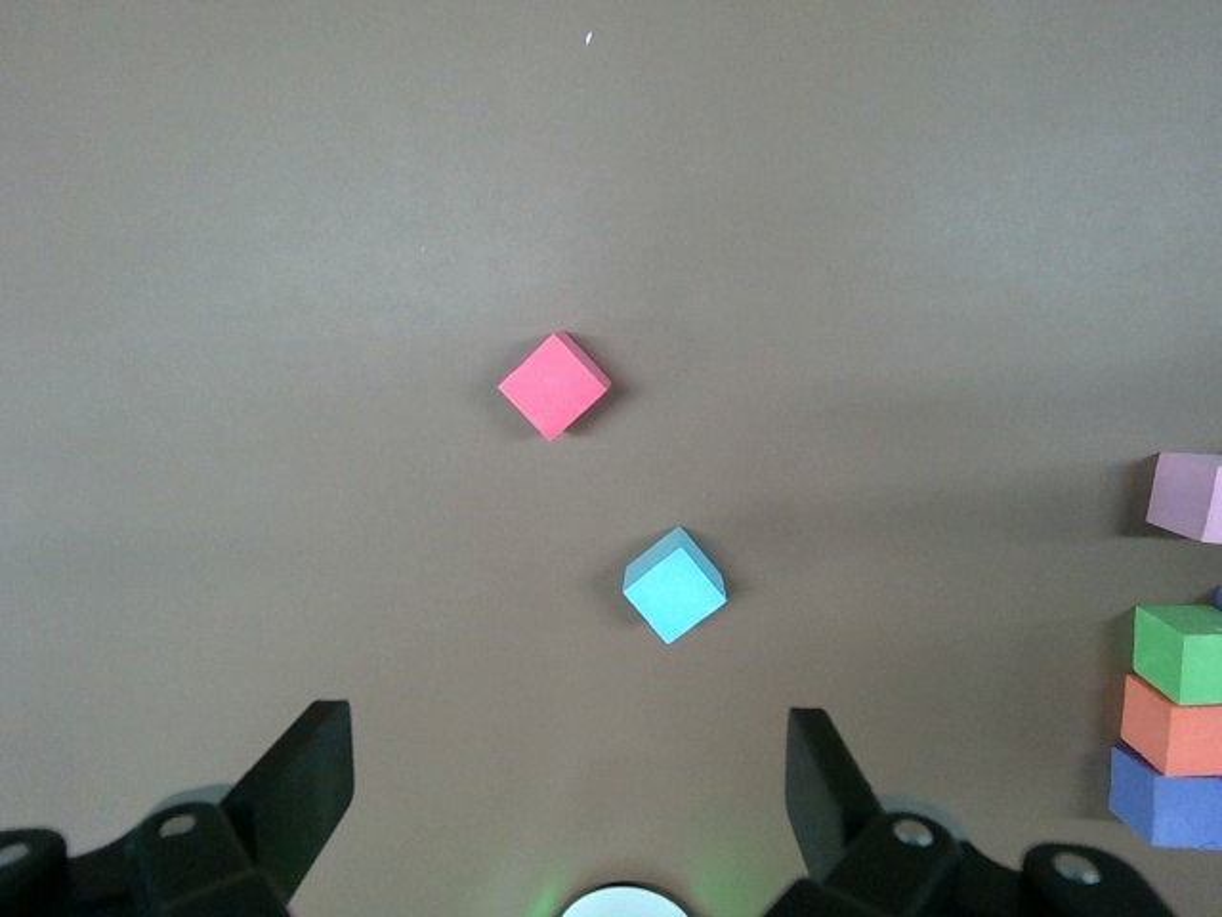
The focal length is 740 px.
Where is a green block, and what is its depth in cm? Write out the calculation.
Location: (1177, 639)
Edge pixels: (1178, 606), (1178, 702)
Span in pixels = 702 - 606 = 96 px
True span ≈ 7.9 cm
Depth = focal length · true span / span in pixels = 740 · 7.9 / 96 = 60.9 cm
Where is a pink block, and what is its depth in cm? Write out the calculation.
Location: (558, 383)
Edge pixels: (525, 414), (586, 356)
Span in pixels = √((586 - 525)² + (414 - 356)²) = 84 px
True span ≈ 6.5 cm
Depth = focal length · true span / span in pixels = 740 · 6.5 / 84 = 57.3 cm
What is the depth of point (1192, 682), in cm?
58.1
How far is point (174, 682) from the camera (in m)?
0.701
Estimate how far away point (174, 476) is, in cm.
66.1
